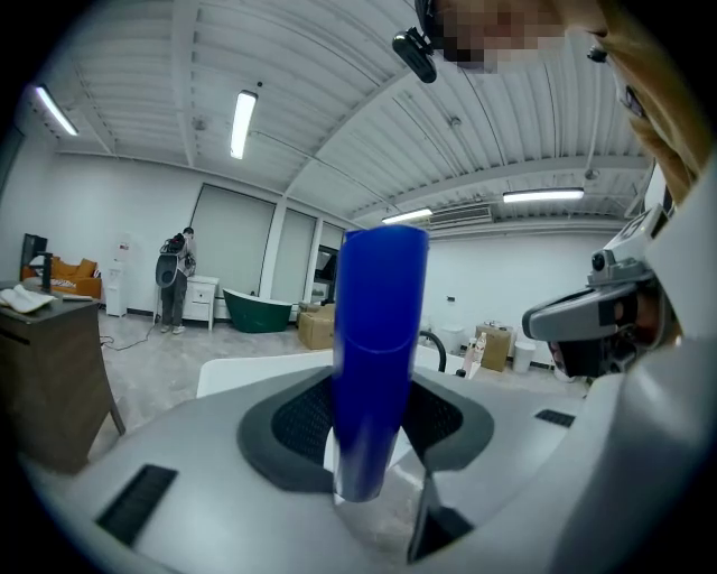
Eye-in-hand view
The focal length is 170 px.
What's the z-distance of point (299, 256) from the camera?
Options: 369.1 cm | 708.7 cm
369.1 cm
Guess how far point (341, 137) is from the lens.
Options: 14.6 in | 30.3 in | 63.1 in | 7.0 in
63.1 in
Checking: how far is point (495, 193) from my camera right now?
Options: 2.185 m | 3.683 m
2.185 m
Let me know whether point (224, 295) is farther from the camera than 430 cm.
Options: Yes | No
No
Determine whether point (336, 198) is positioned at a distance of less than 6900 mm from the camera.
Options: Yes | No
Yes
